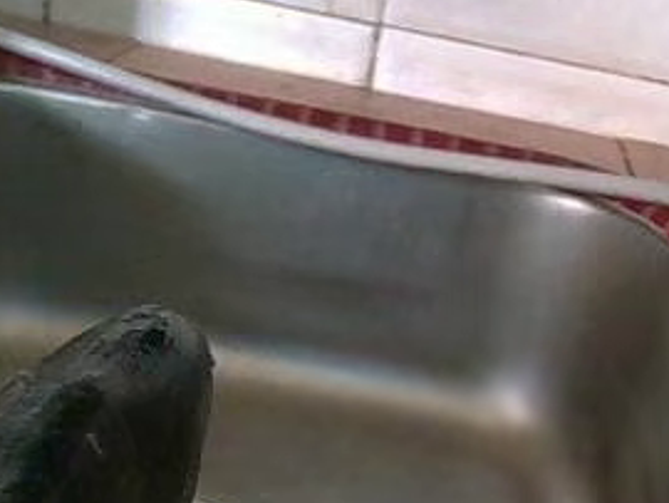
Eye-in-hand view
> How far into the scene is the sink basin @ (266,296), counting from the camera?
541 mm
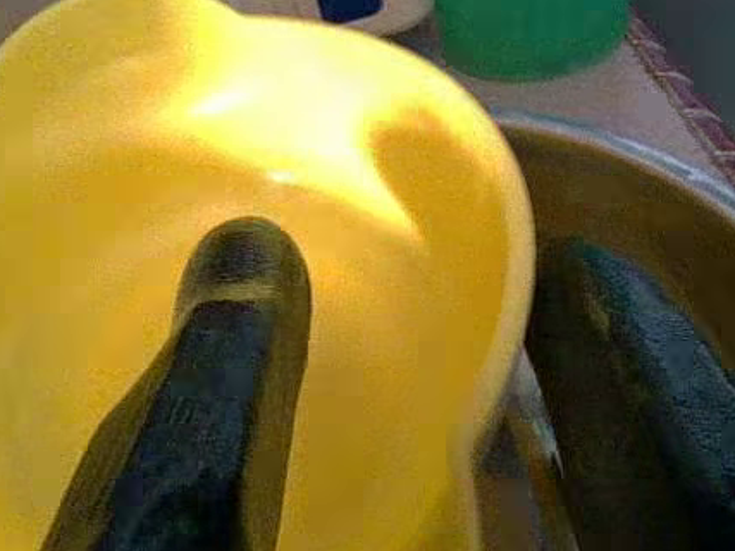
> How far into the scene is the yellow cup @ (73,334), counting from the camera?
139 mm
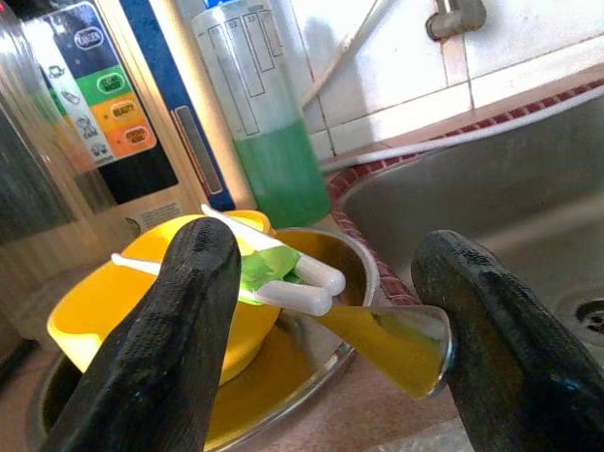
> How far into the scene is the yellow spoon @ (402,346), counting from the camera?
87 mm
